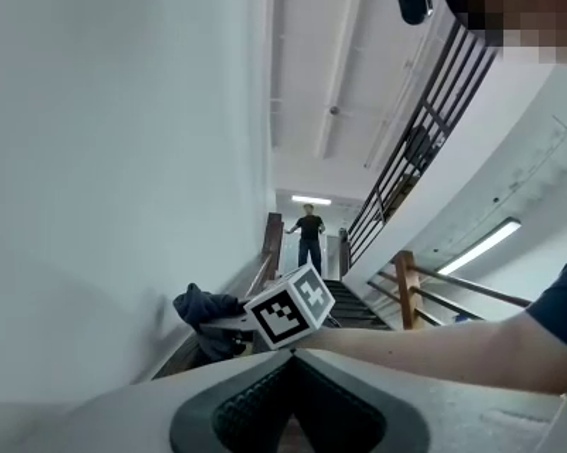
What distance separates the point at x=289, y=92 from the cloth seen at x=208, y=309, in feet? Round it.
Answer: The distance is about 14ft.
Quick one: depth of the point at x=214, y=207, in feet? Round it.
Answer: Close to 2ft.
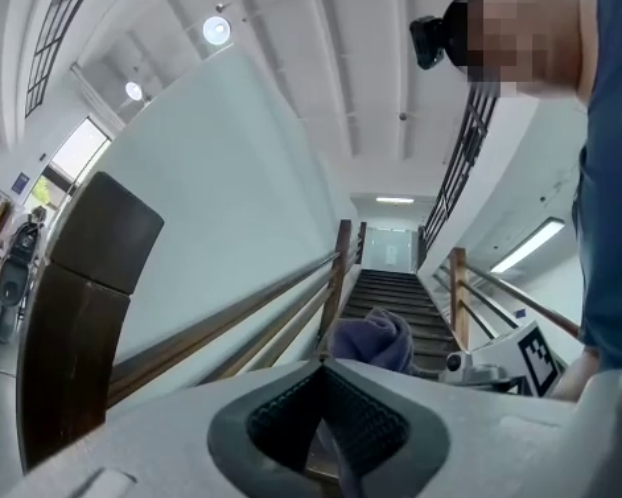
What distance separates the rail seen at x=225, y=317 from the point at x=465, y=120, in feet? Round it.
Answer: The distance is about 10ft.
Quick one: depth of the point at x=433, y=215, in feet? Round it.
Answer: Close to 11ft.
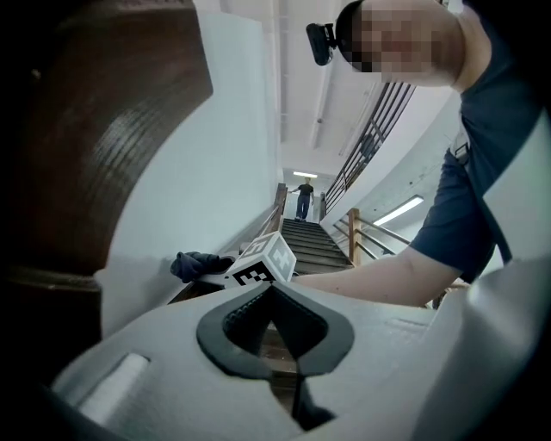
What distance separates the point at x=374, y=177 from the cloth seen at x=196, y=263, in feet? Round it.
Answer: The distance is about 7ft.
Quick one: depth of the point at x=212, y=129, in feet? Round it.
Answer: Close to 1ft.
